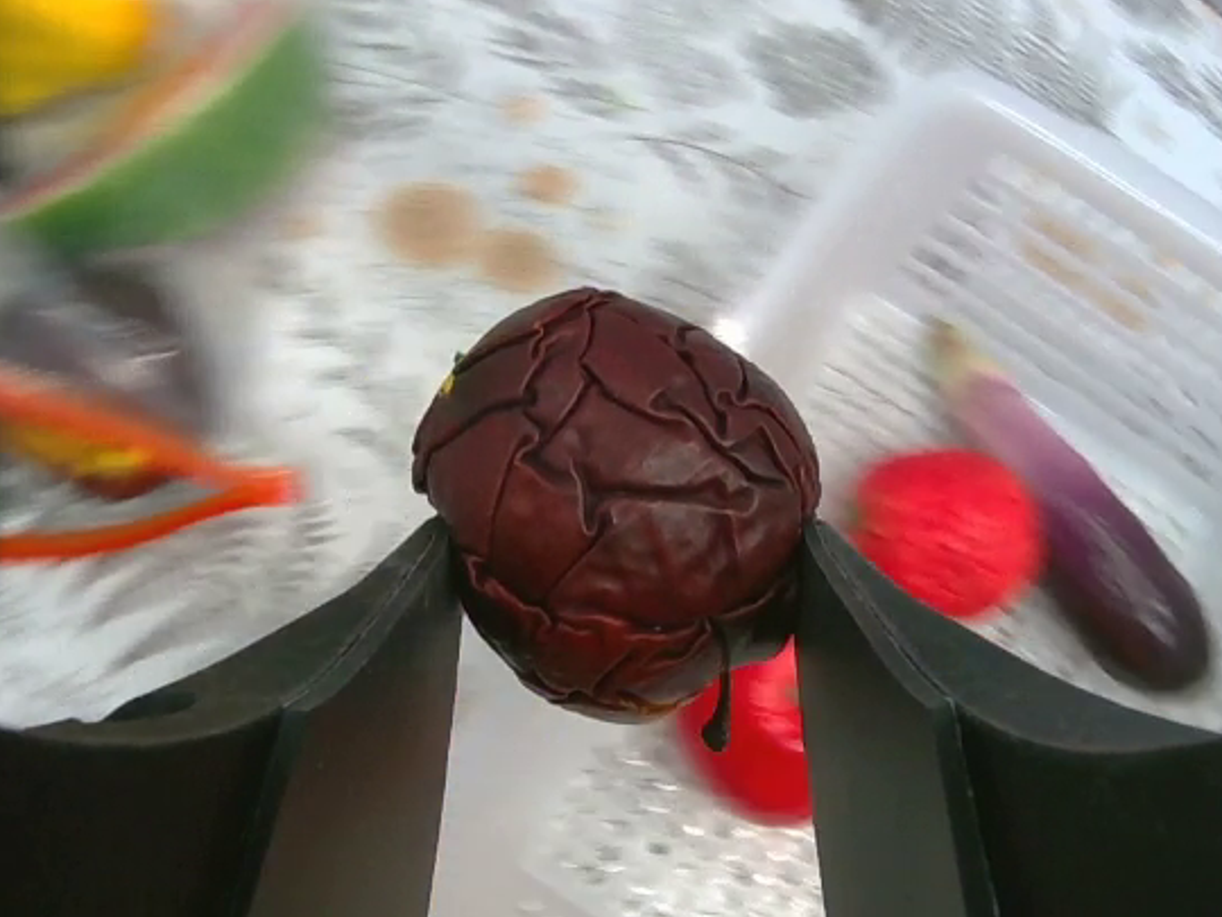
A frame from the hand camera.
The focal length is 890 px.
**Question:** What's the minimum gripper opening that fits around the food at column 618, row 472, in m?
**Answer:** 0.056m

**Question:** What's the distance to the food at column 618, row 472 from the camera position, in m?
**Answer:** 0.124m

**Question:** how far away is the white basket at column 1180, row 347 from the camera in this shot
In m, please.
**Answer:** 0.344m

